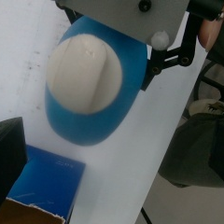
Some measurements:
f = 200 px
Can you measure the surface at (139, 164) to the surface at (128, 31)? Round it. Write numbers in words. Thirty-four centimetres.
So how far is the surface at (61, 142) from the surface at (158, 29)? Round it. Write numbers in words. Thirty-four centimetres.
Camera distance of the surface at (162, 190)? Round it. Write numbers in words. One hundred nine centimetres.
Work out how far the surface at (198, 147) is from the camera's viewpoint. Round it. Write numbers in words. Forty-seven centimetres.
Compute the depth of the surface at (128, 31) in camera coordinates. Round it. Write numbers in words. Nine centimetres.
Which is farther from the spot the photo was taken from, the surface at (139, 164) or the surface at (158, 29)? The surface at (139, 164).
